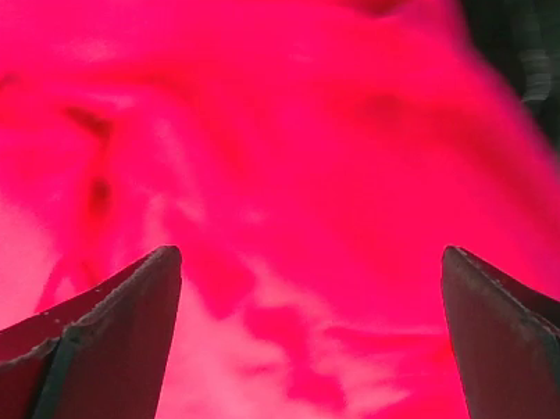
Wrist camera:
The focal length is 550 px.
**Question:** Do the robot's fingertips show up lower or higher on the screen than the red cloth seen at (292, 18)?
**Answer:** lower

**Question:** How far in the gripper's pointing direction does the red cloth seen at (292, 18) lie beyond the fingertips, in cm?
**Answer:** 7.2

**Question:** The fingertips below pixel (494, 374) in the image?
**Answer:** no

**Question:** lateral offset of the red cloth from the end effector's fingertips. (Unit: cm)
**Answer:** 0.5 to the left

